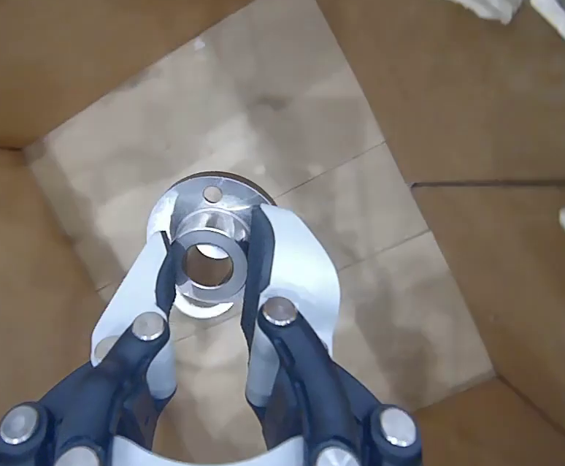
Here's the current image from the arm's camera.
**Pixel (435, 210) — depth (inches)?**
~8.2 in

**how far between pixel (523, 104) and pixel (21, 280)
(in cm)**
~23.6 cm

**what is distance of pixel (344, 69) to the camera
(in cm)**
~21.8 cm

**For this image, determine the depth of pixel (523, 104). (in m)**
~0.104 m

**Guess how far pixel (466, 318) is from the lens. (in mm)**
~248 mm

